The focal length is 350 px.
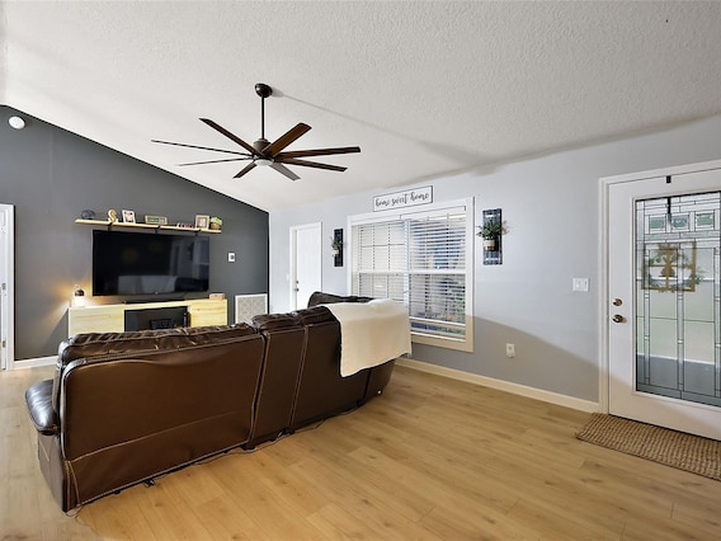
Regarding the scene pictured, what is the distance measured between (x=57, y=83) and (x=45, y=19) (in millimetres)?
1142

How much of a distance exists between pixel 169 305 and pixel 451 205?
4.43m

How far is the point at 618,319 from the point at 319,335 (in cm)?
255

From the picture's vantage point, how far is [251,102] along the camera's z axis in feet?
10.8

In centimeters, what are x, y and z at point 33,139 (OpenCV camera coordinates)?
(-433, -174, 439)

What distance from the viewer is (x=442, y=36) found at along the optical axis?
2.25 meters

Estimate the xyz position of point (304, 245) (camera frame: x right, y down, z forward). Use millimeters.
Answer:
(-1032, -446, 6198)

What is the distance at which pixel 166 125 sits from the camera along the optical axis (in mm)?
4010

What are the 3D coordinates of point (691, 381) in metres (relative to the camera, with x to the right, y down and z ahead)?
(2.53, 0.85, 2.80)

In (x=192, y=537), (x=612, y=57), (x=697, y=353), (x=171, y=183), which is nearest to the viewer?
(x=192, y=537)

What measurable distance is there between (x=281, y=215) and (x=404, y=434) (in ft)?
16.1

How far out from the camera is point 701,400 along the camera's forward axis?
9.04 feet

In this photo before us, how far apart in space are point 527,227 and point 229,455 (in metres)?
3.29

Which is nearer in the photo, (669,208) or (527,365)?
(669,208)

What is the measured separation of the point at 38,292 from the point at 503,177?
599 centimetres

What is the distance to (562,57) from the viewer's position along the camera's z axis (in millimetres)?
2308

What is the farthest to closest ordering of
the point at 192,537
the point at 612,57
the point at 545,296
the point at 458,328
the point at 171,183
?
the point at 171,183 → the point at 458,328 → the point at 545,296 → the point at 612,57 → the point at 192,537

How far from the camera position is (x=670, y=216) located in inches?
113

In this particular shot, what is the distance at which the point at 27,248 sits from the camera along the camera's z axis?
4362mm

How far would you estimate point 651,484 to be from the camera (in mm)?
2122

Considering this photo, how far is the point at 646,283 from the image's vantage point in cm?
296

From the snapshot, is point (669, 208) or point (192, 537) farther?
point (669, 208)

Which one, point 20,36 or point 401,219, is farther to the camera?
point 401,219
